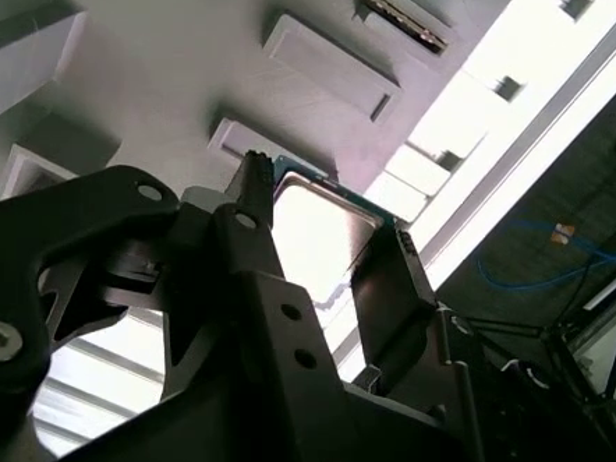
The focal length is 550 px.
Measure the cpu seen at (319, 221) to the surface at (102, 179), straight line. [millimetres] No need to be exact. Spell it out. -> Sixty-three millimetres.
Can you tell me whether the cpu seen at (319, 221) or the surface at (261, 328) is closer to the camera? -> The surface at (261, 328).
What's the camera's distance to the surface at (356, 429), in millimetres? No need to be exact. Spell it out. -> Seventy-two millimetres.
